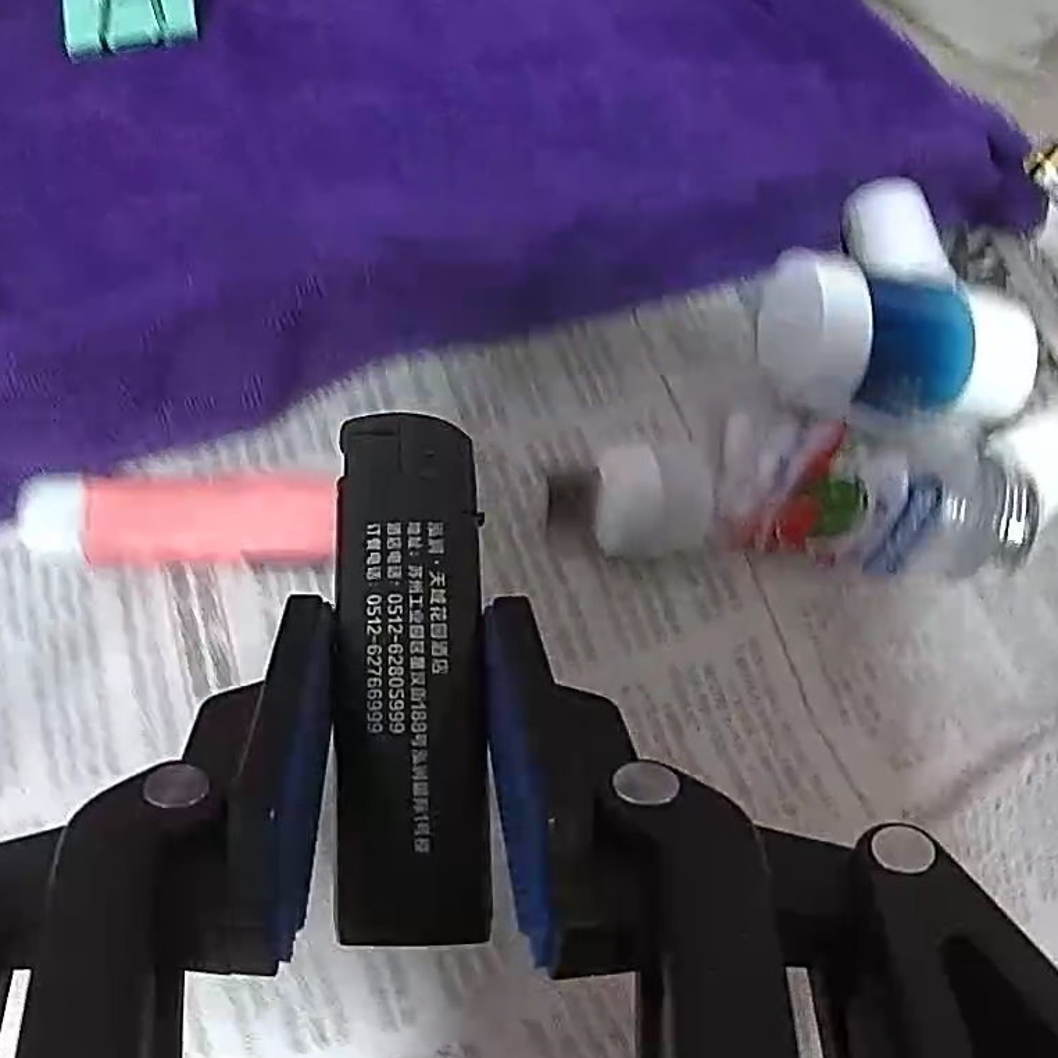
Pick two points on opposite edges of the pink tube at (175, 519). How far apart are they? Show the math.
Physical size: about 1.7 cm
Edges: (175, 478), (176, 565)
Apparent size = sqrt((176 - 175)^2 + (565 - 478)^2) = 87 px
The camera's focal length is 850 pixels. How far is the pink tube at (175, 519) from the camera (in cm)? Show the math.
Depth = focal length * physical size / apparent size = 850 * 1.7 / 87 = 16.6 cm
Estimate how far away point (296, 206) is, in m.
0.212
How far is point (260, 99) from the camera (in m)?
0.231
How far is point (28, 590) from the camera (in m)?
0.159
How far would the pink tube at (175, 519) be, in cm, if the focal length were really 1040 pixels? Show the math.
Depth = focal length * physical size / apparent size = 1040 * 1.7 / 87 = 20.3 cm
